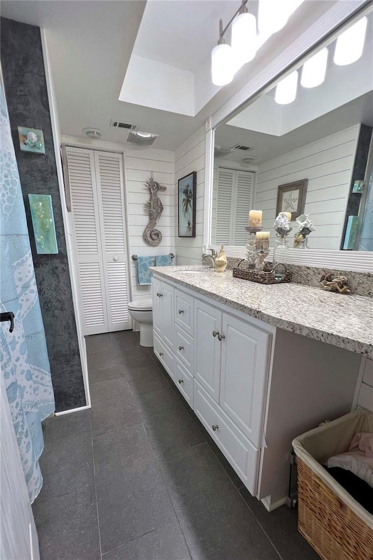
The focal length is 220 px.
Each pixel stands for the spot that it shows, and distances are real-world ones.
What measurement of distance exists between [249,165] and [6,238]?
1525mm

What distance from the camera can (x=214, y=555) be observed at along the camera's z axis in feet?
2.72

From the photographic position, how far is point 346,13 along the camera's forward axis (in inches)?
35.7

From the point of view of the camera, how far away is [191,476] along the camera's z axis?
110cm

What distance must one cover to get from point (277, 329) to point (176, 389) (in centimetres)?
131

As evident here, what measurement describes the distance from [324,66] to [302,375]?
1.42 m

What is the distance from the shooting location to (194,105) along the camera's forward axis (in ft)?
5.84

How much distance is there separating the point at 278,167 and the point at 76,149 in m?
2.11

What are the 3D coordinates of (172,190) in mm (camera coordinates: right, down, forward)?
(-168, -1101, 2678)

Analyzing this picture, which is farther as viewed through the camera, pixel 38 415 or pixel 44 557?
pixel 38 415

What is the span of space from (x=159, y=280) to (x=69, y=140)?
1800 mm

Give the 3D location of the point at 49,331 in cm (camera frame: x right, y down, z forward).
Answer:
(-88, 33, 139)

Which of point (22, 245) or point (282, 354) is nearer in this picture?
point (282, 354)

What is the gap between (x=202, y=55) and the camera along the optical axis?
1.54 m

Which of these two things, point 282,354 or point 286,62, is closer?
point 282,354

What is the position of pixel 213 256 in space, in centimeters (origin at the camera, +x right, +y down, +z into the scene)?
(23, -20, 183)

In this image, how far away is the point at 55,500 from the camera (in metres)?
1.01

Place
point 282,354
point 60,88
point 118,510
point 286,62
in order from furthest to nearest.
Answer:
point 60,88
point 286,62
point 118,510
point 282,354

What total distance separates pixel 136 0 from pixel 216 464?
225 centimetres

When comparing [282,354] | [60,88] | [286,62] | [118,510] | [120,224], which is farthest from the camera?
[120,224]

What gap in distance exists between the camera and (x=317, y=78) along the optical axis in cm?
108

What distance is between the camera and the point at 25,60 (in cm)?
110

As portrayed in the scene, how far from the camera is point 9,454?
57cm
